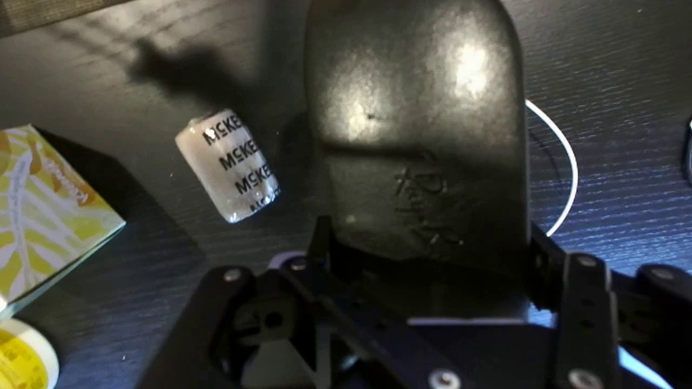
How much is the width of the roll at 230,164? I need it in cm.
~5.0cm.
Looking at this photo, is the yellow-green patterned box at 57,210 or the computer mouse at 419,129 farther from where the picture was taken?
The yellow-green patterned box.
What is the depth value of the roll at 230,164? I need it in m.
~0.290m.
